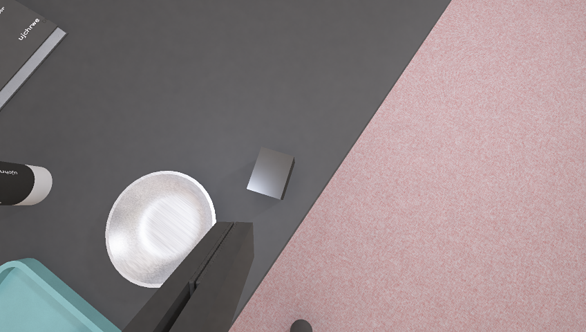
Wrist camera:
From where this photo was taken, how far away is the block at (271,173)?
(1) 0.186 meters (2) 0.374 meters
1
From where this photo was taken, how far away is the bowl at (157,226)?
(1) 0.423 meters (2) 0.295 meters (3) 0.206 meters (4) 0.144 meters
3
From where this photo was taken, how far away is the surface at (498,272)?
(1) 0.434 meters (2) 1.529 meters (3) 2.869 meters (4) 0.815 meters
4
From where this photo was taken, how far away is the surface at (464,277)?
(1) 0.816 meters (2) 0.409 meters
1
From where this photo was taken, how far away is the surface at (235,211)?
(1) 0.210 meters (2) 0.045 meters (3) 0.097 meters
1
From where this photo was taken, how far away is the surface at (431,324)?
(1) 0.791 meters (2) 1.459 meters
1
